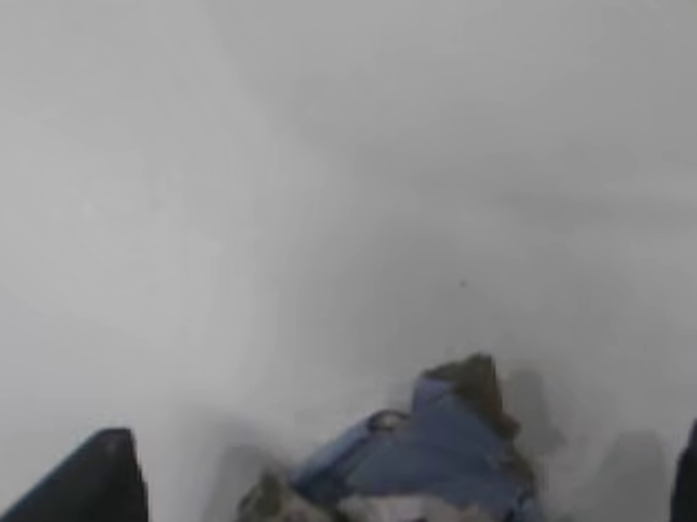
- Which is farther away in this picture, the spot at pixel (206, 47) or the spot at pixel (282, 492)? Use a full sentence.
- Of the spot at pixel (206, 47) and the spot at pixel (282, 492), the more remote from the camera is the spot at pixel (206, 47).
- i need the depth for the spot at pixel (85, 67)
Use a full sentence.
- In this image, the depth of the spot at pixel (85, 67) is roughly 14.6 centimeters.
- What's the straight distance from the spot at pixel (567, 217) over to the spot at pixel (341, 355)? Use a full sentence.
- The vector from the spot at pixel (567, 217) to the spot at pixel (341, 355) has a length of 3.3 centimeters.
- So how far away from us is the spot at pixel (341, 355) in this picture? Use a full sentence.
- The spot at pixel (341, 355) is at a depth of 13.7 centimeters.
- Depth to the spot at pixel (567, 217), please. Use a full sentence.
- The camera sees the spot at pixel (567, 217) at a depth of 13.3 centimeters.
